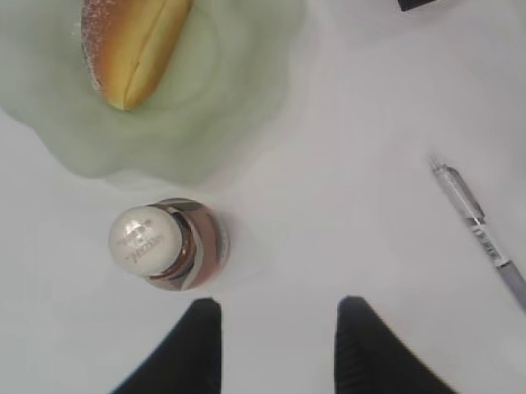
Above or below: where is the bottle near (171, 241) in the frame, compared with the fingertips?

above

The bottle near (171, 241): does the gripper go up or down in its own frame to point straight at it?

down

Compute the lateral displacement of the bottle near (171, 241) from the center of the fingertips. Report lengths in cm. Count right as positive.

-4.7

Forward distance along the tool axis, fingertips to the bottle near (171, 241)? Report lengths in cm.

12.6

